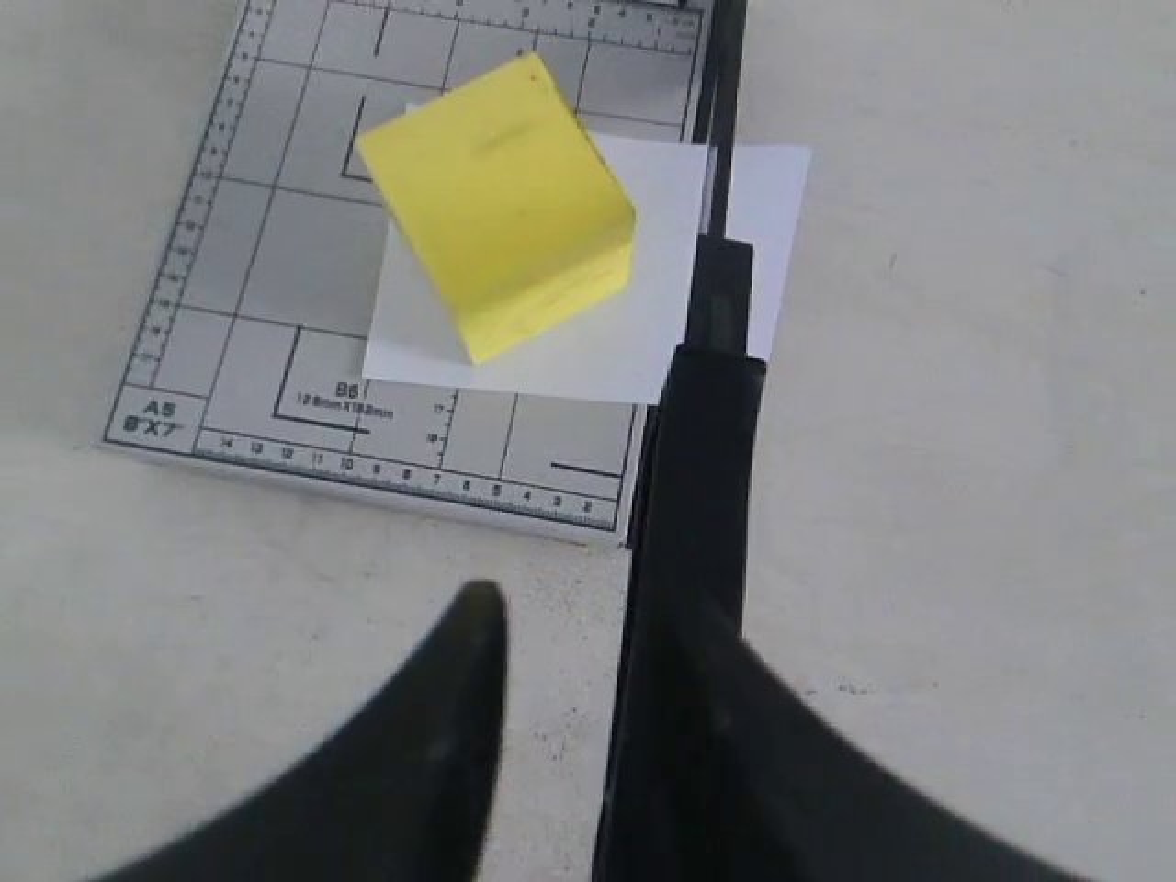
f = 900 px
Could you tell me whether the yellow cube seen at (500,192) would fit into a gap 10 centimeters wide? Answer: yes
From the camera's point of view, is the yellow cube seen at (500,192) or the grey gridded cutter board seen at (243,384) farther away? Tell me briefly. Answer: Probably the grey gridded cutter board.
